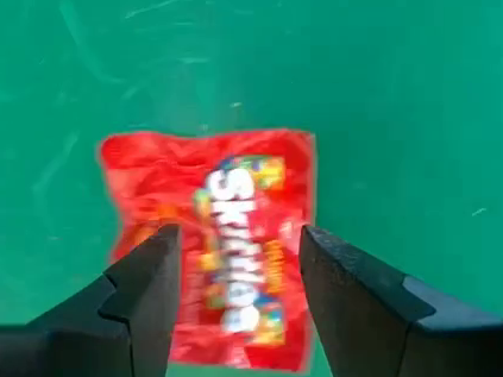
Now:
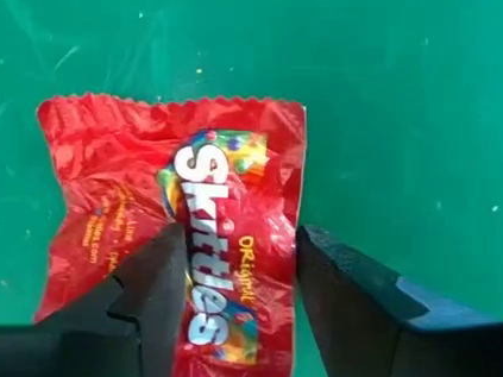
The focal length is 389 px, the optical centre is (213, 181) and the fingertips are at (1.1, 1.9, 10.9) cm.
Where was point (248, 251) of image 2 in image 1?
[277, 251]
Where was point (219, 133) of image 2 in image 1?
[244, 159]
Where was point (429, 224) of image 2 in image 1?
[425, 225]
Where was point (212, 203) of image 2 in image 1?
[242, 216]
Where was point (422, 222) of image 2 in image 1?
[419, 225]
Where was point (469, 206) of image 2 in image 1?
[458, 210]
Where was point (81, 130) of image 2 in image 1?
[134, 160]
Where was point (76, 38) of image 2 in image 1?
[135, 82]
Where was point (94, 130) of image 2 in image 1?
[144, 159]
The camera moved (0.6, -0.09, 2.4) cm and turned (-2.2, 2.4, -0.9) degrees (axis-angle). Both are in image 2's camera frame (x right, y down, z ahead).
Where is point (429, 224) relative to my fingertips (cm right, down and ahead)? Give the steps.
Match in image 1: (425, 225)
Lens distortion: small
With the camera's turn undone = (425, 225) rotated by (2.2, -2.4, 0.9) degrees = (403, 212)
Disparity in x = 403 - 429 = -26 px
Pixels from centre = 403 - 213 = 190 px
Depth = (focal length · move right - pixels from centre · move ahead) / disparity = (389 · 0.6 - 190 · 2.4) / (-26) = (233.4 - 456) / (-26) = -222.6 / (-26) = 8.6 cm
Right of the camera = (x - centre x) · depth / focal length = (429 - 213) · 8.6 / 389 = 4.8 cm
Down from the camera = (y - centre y) · depth / focal length = (224 - 181) · 8.6 / 389 = 1.0 cm
From the fingertips = (right, down, depth) - fingertips = (4.8, 1.0, 8.6) - (1.1, 1.9, 10.9) = (3.7, -0.9, -2.3) cm
Would closing now pinch that exact spot? maybe
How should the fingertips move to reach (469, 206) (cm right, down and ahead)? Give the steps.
Match in image 1: (458, 210)
Lens distortion: small
With the camera's turn undone = (458, 210) rotated by (2.2, -2.4, 0.9) degrees = (435, 198)
Disparity in x = 435 - 469 = -34 px
Pixels from centre = 435 - 213 = 222 px
Depth = (focal length · move right - pixels from centre · move ahead) / disparity = (389 · 0.6 - 222 · 2.4) / (-34) = (233.4 - 532.8) / (-34) = -299.4 / (-34) = 8.8 cm
Right of the camera = (x - centre x) · depth / focal length = (469 - 213) · 8.8 / 389 = 5.8 cm
Down from the camera = (y - centre y) · depth / focal length = (206 - 181) · 8.8 / 389 = 0.6 cm
From the fingertips = (right, down, depth) - fingertips = (5.8, 0.6, 8.8) - (1.1, 1.9, 10.9) = (4.7, -1.3, -2.1) cm
Would closing now pinch that exact spot? no
